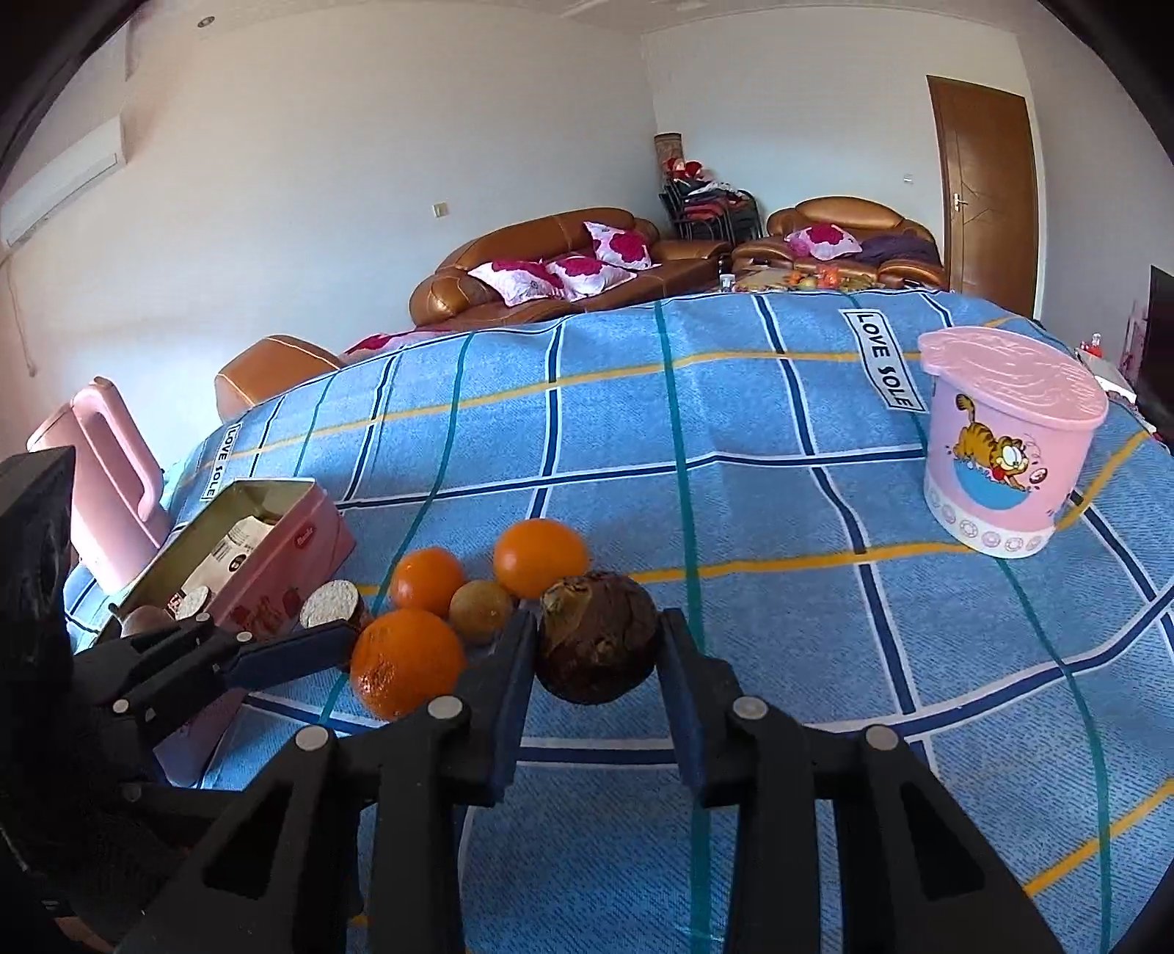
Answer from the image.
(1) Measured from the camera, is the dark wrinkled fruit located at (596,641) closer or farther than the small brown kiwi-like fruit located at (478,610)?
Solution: Closer.
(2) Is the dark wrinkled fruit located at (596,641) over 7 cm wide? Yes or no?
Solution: No.
